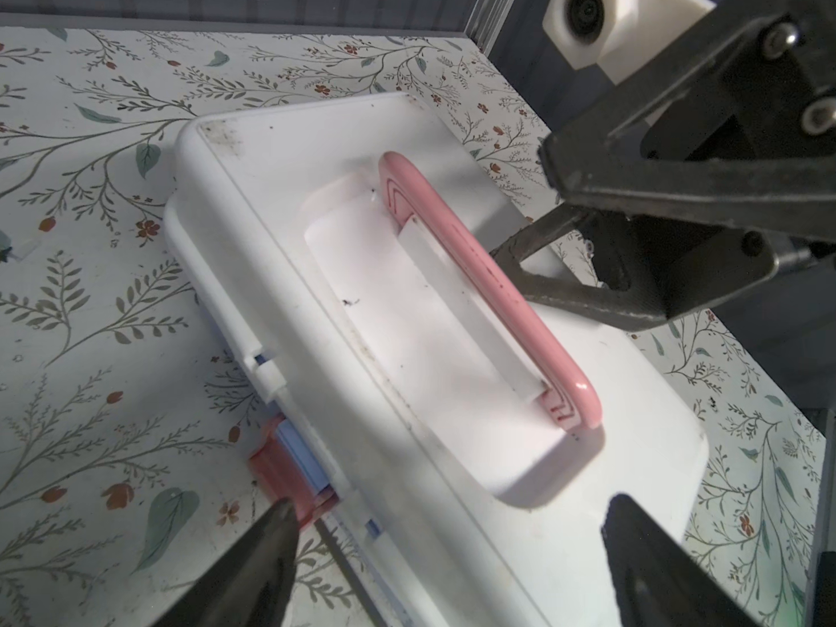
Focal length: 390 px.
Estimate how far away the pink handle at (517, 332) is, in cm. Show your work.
Real size ≈ 12.0 cm
Edge pixels: (381, 158), (593, 428)
Apparent size = √((593 - 381)² + (428 - 158)²) = 343 px
Depth = focal length × real size / apparent size = 390 × 12.0 / 343 = 13.6 cm
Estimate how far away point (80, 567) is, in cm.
16.9
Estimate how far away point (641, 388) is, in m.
0.179
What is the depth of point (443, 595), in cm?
11.8
